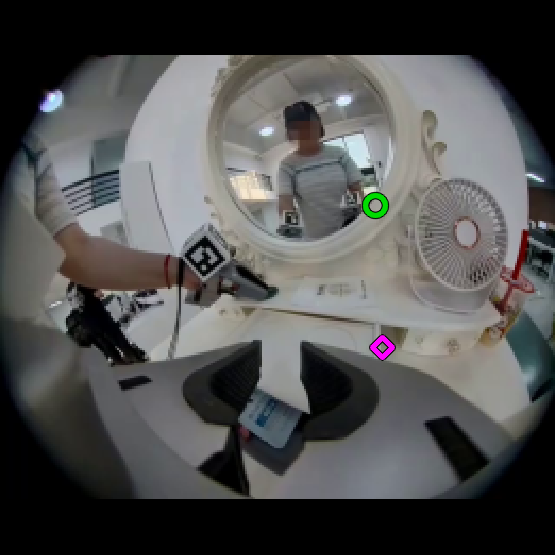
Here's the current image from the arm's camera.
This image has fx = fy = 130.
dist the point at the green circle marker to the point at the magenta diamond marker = 10.5 inches
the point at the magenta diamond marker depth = 7.7 inches
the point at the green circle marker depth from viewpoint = 7.3 inches
